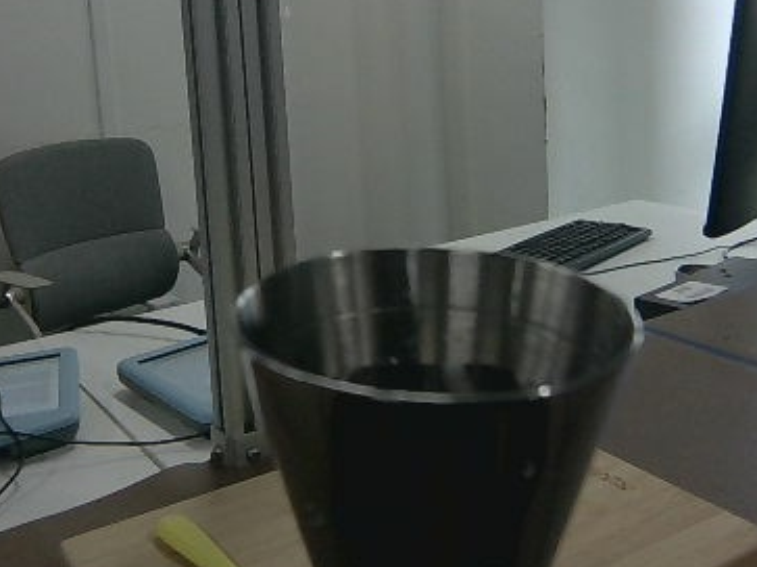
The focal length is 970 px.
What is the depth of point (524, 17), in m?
2.512
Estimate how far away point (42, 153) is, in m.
2.284
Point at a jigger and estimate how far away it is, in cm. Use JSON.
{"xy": [434, 328], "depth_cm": 14.6}
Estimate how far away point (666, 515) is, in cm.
54.9
